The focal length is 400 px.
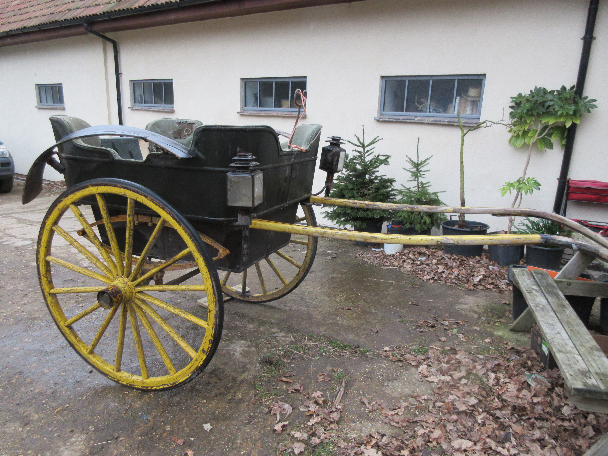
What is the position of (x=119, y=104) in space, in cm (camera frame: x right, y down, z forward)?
(-383, -256, 838)

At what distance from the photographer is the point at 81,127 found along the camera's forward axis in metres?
2.64

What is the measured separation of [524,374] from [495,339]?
53 centimetres

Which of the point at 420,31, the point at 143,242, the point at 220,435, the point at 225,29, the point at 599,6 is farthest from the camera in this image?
the point at 225,29

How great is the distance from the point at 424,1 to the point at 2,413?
5651 mm

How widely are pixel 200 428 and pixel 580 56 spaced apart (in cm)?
498

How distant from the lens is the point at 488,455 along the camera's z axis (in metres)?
2.00

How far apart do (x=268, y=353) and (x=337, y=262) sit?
2.17m

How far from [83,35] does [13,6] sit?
3958 millimetres

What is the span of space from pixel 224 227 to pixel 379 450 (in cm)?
143

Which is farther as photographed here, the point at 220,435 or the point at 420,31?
the point at 420,31

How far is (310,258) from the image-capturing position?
3369 millimetres

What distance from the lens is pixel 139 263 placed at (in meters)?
2.23

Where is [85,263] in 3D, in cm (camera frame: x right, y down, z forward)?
(-249, 41, 462)

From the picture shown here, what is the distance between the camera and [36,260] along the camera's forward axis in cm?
235

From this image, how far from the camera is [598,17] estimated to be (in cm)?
412

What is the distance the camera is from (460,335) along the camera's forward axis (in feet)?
10.3

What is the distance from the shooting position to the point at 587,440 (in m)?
2.05

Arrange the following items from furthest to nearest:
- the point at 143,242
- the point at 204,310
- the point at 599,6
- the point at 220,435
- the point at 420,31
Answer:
the point at 420,31 > the point at 599,6 > the point at 204,310 > the point at 143,242 > the point at 220,435

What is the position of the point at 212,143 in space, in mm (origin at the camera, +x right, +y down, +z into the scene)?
(-470, -433, 2082)

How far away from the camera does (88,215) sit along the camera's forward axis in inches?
248

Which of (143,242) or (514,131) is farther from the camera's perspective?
(514,131)
